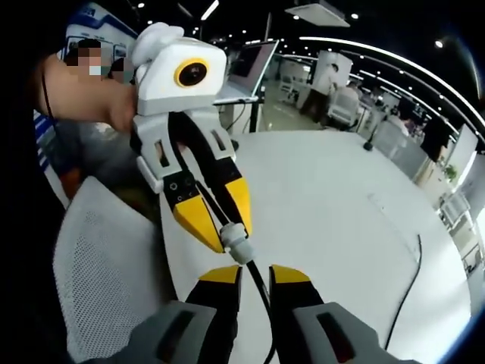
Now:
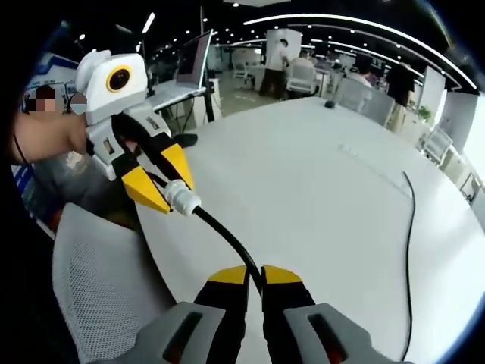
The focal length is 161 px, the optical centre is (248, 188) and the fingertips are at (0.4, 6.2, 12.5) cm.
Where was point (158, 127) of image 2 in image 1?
[224, 147]
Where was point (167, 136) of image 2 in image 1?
[232, 163]
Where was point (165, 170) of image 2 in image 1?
[225, 205]
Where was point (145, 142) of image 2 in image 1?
[206, 161]
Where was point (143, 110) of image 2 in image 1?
[208, 117]
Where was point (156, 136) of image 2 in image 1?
[221, 159]
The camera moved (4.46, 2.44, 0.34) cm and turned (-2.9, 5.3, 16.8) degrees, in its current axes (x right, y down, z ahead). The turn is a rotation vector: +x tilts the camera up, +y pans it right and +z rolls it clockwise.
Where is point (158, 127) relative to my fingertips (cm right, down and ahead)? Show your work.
In image 1: (224, 147)
Lens distortion: too large to triangulate
Estimated depth ≈ 13.8 cm
Right of the camera ≈ -9.3 cm
Down from the camera ≈ -6.3 cm
Offset = (right, down, depth) − fingertips = (-9.3, -6.3, 13.8) − (0.4, 6.2, 12.5) = (-9.7, -12.5, 1.3) cm
Is that point where the fingertips would close? no
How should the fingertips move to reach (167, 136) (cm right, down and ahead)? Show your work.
In image 1: (232, 163)
Lens distortion: too large to triangulate
Estimated depth ≈ 13.7 cm
Right of the camera ≈ -8.0 cm
Down from the camera ≈ -5.0 cm
Offset = (right, down, depth) − fingertips = (-8.0, -5.0, 13.7) − (0.4, 6.2, 12.5) = (-8.4, -11.2, 1.2) cm
Is that point where the fingertips would close? no
